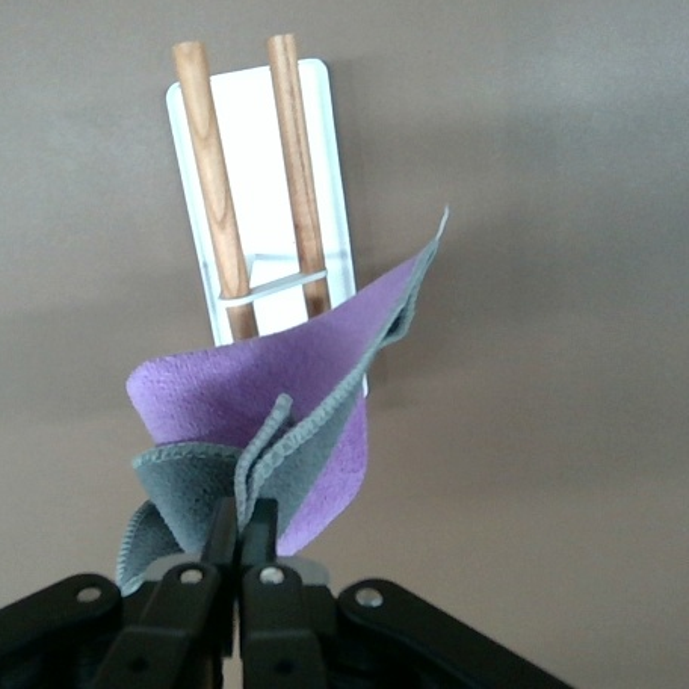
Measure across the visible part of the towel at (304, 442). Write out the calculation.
Actual size ~ 7.8 cm
Opposite edges: (253, 339), (339, 512)
Size in the image = sqrt((339 - 253)**2 + (512 - 339)**2) = 193 px
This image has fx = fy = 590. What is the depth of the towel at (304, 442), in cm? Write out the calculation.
Distance = focal length * actual size / size in the image = 590 * 7.8 / 193 = 23.8 cm
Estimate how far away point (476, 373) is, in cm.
43.6
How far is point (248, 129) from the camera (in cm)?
37.5
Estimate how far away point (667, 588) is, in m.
0.486
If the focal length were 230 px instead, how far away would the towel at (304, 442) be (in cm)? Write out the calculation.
Distance = focal length * actual size / size in the image = 230 * 7.8 / 193 = 9.3 cm
